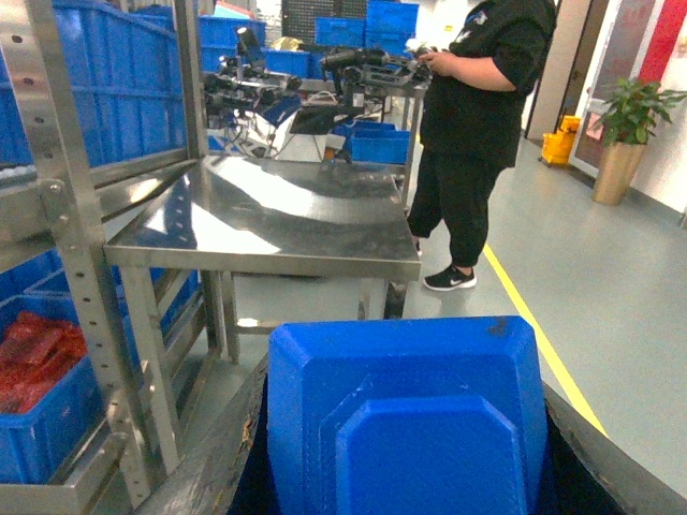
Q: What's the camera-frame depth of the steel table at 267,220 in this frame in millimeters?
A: 884mm
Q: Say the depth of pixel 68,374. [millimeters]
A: 847mm
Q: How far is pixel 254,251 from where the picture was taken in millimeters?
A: 755mm
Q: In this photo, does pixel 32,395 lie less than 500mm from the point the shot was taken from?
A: No
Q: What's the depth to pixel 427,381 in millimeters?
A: 65mm
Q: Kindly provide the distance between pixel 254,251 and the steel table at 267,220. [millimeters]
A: 146mm
